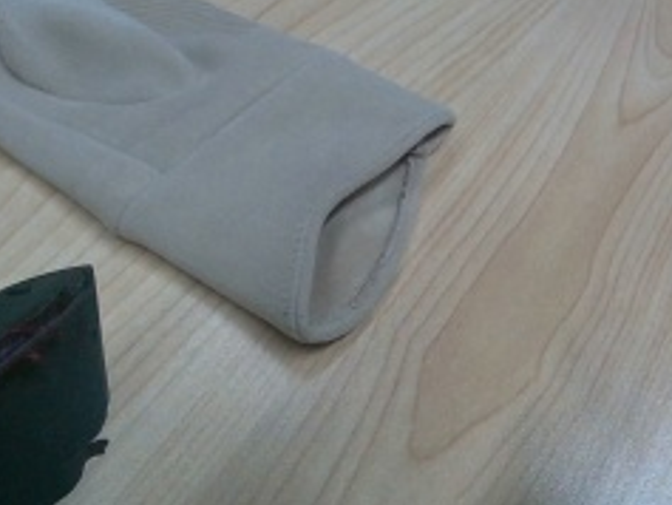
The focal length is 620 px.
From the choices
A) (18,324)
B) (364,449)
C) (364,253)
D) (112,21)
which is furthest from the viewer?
(112,21)

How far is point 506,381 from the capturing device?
0.130 meters

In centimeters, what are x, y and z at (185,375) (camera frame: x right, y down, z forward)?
(-3.2, 2.6, 12.9)

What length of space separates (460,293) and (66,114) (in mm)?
125

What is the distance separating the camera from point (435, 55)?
0.693 feet

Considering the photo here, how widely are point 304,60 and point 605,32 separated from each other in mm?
113

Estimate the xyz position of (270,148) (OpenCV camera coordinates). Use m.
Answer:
(-0.018, -0.028, 0.171)

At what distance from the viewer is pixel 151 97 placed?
0.187 metres

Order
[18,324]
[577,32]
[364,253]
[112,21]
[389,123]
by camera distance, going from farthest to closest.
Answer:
[577,32]
[112,21]
[389,123]
[364,253]
[18,324]

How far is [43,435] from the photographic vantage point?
2.92 inches

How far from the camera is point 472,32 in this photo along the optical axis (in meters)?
0.221

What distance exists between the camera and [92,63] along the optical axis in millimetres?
196

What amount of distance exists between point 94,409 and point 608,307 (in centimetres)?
11.4

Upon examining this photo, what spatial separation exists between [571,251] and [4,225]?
0.143m

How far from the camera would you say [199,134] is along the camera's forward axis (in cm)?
17.5

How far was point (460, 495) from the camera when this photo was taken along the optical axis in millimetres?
114

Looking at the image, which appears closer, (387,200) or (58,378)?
(58,378)

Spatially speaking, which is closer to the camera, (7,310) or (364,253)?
(7,310)

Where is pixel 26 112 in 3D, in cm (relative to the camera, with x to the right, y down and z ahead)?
(-9.1, -4.1, 18.2)

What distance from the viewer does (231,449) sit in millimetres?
119

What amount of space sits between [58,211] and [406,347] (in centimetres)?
9.6

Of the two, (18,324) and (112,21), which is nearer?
(18,324)
